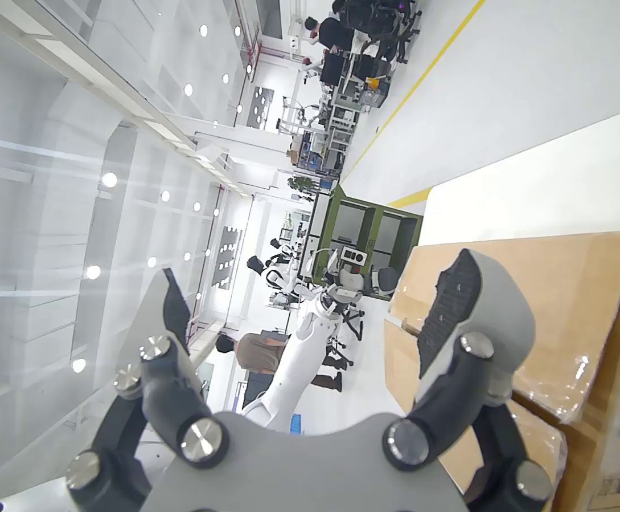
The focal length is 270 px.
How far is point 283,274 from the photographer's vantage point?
135.13 inches

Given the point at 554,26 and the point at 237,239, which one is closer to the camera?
the point at 554,26

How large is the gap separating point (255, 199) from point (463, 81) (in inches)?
206.21

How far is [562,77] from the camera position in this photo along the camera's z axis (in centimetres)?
118.3

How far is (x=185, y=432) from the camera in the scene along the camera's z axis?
0.060 m

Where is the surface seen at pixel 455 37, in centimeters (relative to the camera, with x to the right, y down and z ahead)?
(137.6, -207.5, 242.9)

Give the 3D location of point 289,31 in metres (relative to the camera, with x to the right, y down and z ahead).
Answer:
(-0.497, -5.127, 6.033)

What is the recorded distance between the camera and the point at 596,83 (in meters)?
0.998

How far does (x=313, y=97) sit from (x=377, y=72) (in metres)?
2.102

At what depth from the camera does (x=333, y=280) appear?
22.10 inches

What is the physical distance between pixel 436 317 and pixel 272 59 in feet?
25.351

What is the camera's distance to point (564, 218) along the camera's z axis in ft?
1.160

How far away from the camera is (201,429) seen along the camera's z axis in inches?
2.23

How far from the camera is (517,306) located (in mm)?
77

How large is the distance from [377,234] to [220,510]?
2117mm

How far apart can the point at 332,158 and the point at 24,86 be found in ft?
16.382

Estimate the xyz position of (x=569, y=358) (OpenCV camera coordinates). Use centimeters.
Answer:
(16.7, 6.7, 16.1)

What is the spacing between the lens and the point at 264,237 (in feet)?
21.736

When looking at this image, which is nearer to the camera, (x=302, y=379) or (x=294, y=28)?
(x=302, y=379)

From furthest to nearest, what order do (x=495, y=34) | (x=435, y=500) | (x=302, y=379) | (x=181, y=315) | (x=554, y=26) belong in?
(x=495, y=34)
(x=554, y=26)
(x=302, y=379)
(x=181, y=315)
(x=435, y=500)

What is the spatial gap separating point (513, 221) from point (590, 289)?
349mm

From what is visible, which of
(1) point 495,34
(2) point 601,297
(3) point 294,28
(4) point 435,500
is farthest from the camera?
(3) point 294,28

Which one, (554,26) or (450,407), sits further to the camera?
(554,26)
